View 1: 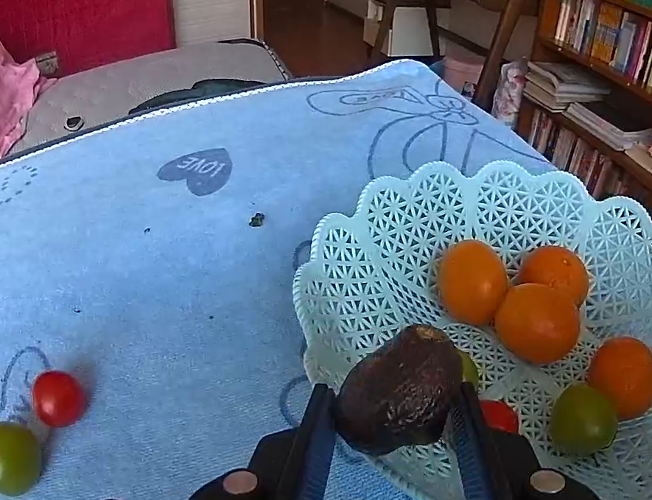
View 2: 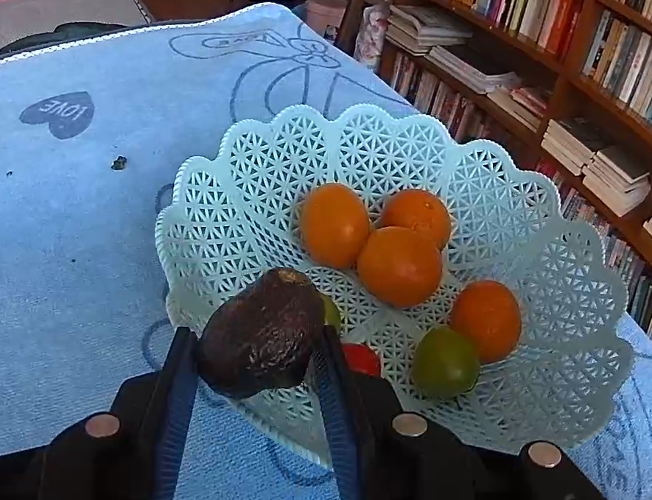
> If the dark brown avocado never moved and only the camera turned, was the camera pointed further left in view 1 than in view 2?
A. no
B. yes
B
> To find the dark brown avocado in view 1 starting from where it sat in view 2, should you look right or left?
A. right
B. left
A
